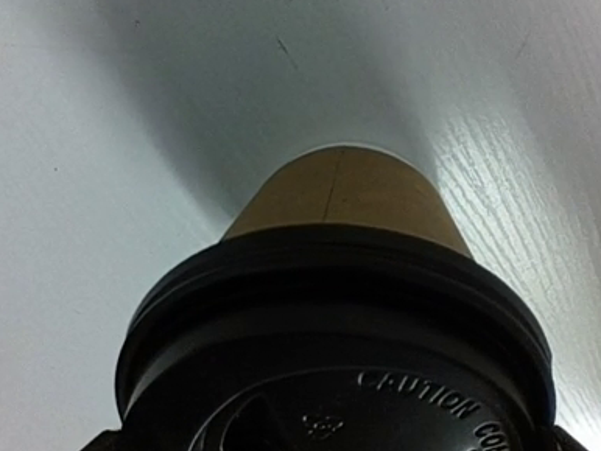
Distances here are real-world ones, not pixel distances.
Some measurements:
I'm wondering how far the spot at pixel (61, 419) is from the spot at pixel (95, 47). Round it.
About 20cm.
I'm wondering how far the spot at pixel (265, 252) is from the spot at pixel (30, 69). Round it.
About 14cm.
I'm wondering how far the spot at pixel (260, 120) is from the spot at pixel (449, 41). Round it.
About 6cm.
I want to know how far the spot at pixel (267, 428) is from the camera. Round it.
About 8cm.
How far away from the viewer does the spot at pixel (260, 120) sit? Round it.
About 17cm.
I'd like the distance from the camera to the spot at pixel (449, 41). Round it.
About 15cm.
